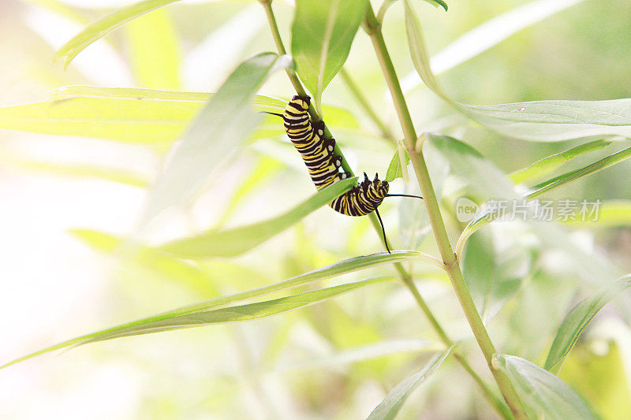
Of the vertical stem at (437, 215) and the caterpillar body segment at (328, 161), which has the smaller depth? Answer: The vertical stem
